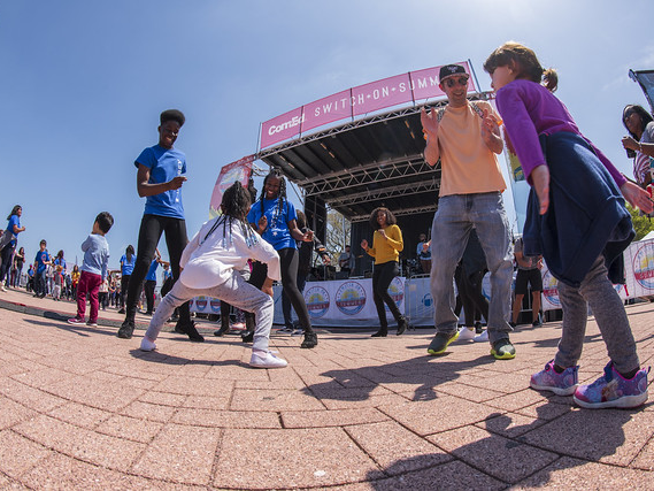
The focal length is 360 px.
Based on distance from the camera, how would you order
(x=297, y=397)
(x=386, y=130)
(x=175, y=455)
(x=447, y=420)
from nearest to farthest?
(x=175, y=455), (x=447, y=420), (x=297, y=397), (x=386, y=130)

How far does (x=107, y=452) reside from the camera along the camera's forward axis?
1.00m

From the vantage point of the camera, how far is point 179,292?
264 centimetres

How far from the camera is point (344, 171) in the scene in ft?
56.9

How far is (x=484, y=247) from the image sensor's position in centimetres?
258

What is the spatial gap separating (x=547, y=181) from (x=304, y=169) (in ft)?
55.7

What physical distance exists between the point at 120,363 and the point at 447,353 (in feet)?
7.32

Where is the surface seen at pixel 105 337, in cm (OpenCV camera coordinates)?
(-188, 78, 314)

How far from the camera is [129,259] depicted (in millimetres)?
9490

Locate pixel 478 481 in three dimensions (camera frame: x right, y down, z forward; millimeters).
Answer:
(368, 570, 856)

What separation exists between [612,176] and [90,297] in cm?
540

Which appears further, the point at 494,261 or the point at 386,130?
the point at 386,130

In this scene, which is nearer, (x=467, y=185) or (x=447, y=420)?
(x=447, y=420)

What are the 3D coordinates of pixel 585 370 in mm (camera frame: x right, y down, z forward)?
(1366, 660, 1840)

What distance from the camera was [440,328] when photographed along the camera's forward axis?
270 centimetres

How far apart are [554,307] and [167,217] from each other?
860 centimetres

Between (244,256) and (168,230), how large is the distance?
132cm

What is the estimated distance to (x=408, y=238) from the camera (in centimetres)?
2169

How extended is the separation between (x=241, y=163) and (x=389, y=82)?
26.5ft

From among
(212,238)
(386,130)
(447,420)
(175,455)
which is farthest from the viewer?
(386,130)

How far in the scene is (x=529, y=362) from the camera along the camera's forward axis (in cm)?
218

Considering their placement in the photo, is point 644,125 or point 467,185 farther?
point 644,125

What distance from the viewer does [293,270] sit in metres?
3.72
